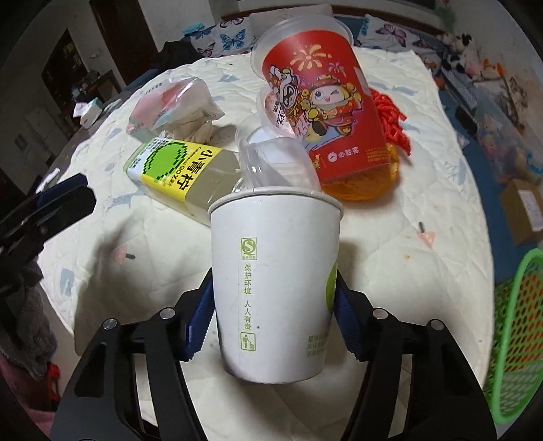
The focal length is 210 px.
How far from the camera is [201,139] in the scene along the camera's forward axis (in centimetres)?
20.7

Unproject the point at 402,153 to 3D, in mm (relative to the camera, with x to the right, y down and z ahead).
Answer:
(132, -67, 178)

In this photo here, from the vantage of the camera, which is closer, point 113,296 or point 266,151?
point 266,151

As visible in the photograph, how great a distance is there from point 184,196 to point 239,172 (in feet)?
0.136

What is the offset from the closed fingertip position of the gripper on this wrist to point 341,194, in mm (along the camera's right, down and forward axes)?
(49, -54, 19)

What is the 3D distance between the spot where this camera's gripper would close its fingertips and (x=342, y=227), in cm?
6.2

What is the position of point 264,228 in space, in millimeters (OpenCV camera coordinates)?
(-4, 4, 83)

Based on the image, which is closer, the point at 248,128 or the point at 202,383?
the point at 202,383

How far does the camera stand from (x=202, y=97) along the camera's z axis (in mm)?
167

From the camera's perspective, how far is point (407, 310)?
4.35 inches

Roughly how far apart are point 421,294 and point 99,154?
21.31 inches

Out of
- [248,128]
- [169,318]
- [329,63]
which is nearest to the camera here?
[169,318]

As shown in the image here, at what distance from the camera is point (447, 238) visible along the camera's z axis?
12.8cm

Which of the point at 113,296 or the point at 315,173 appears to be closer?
the point at 315,173

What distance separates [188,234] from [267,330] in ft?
0.393

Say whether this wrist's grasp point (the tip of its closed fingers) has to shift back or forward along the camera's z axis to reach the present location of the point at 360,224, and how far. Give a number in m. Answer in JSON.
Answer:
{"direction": "forward", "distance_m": 0.020}

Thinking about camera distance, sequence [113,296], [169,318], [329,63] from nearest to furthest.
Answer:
[169,318] → [329,63] → [113,296]

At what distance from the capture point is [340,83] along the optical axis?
0.104 meters

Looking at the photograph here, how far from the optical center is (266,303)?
0.252 feet

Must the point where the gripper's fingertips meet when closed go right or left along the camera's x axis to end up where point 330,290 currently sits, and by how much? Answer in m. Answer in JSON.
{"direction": "right", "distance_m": 0.024}

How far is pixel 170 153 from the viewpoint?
0.521 ft

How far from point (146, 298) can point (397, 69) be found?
523mm

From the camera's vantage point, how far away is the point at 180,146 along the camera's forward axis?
162 millimetres

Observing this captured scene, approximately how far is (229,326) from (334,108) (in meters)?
0.128

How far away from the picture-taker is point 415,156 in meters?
0.174

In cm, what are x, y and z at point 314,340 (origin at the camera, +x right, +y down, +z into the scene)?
(1.8, 5.2, 7.8)
